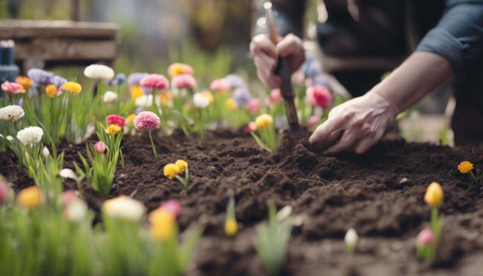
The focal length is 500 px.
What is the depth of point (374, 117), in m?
0.911
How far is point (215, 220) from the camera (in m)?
0.694
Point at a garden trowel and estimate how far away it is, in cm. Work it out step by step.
Position in the image: (284, 78)
Edge pixels: (266, 2), (298, 137)
Size in the image = √((298 − 266)² + (137 − 2)²) = 139 px
True size ≈ 27.0 cm
Depth = focal length × true size ÷ size in the image = 500 × 27.0 ÷ 139 = 97.1 cm
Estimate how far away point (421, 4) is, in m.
1.282
